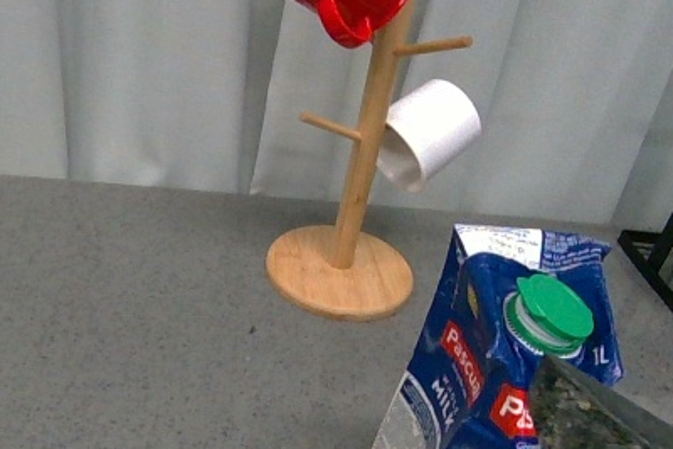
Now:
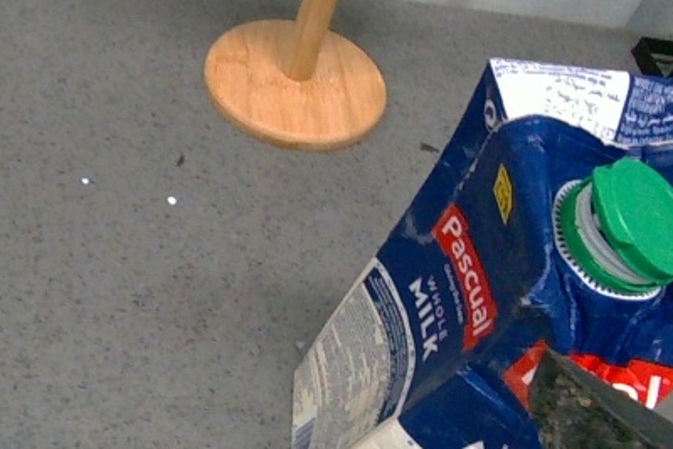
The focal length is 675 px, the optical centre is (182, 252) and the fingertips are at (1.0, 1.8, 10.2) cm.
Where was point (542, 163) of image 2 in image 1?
[489, 278]
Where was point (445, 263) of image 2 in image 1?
[451, 362]
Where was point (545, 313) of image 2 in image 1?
[502, 362]
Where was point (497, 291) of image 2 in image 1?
[479, 364]
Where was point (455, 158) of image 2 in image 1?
[446, 288]
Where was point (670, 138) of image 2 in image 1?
[571, 265]
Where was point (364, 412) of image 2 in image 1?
out of view
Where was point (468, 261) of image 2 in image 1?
[465, 355]
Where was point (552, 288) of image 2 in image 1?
[504, 347]
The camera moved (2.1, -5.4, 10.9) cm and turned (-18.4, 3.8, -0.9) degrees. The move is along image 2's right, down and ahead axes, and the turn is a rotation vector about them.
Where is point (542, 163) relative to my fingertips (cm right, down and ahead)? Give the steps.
Match in image 1: (489, 278)
Lens distortion: small
Without the rotation = (489, 278) rotated by (18.4, -3.8, 0.9) degrees = (448, 63)
Disparity in y = 63 - 163 = -100 px
Pixels from centre = 63 - 252 = -189 px
Depth = (focal length * move down - pixels from centre * move ahead) / disparity = (675 * (-5.4) - (-189) * 10.9) / (-100) = (-3645 - (-2060.1)) / (-100) = -1584.9 / (-100) = 15.8 cm
Right of the camera = (x - centre x) * depth / focal length = (542 - 182) * 15.8 / 675 = 8.4 cm
Down from the camera = (y - centre y) * depth / focal length = (163 - 252) * 15.8 / 675 = -2.1 cm
Offset = (right, down, depth) - fingertips = (8.4, -2.1, 15.8) - (1.0, 1.8, 10.2) = (7.4, -3.9, 5.6) cm
Between the fingers? no
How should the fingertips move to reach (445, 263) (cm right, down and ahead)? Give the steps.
Match in image 1: (451, 362)
Lens distortion: small
Without the rotation = (451, 362) rotated by (18.4, -3.8, 0.9) degrees = (400, 147)
Disparity in y = 147 - 263 = -116 px
Pixels from centre = 147 - 252 = -105 px
Depth = (focal length * move down - pixels from centre * move ahead) / disparity = (675 * (-5.4) - (-105) * 10.9) / (-116) = (-3645 - (-1144.5)) / (-116) = -2500.5 / (-116) = 21.6 cm
Right of the camera = (x - centre x) * depth / focal length = (445 - 182) * 21.6 / 675 = 8.4 cm
Down from the camera = (y - centre y) * depth / focal length = (263 - 252) * 21.6 / 675 = 0.4 cm
Offset = (right, down, depth) - fingertips = (8.4, 0.4, 21.6) - (1.0, 1.8, 10.2) = (7.4, -1.4, 11.4) cm
Between the fingers? no
